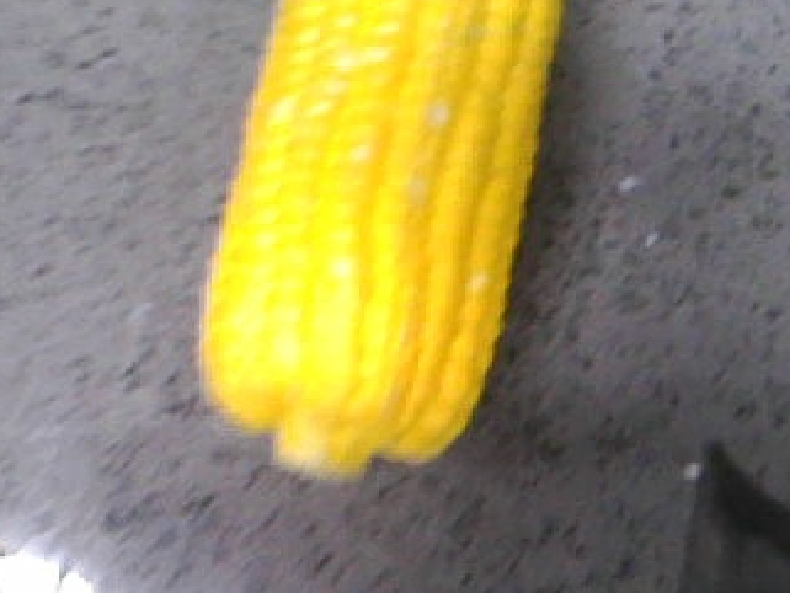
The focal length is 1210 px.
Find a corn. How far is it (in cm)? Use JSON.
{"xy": [360, 269], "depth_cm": 19.1}
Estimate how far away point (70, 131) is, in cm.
24.2
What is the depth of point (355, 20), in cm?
19.9
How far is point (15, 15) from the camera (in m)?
0.246
